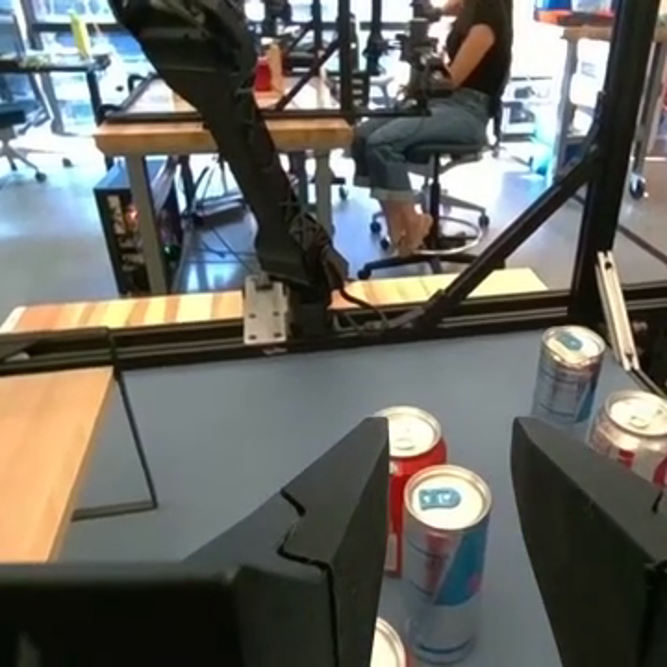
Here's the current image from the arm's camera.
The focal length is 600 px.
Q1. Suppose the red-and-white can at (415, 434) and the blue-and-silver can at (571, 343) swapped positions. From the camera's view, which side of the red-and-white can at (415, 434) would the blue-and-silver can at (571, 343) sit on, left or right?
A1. Left.

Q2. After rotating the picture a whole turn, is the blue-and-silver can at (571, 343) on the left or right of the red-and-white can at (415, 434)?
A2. Right.

